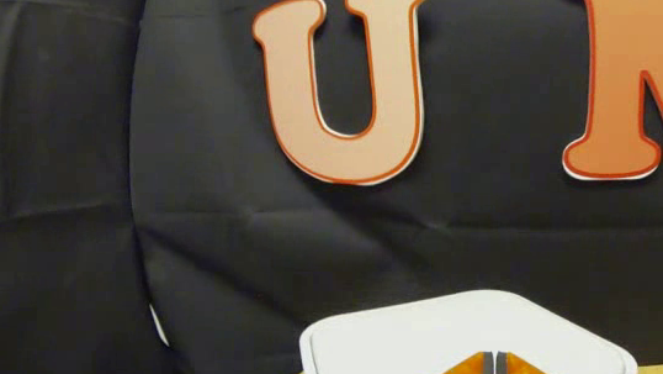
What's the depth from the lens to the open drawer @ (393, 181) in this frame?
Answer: I'd need a view that shows the open drawer, and this one doesn't.
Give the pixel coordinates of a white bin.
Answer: (462, 346)
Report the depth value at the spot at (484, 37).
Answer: Roughly 42 cm.
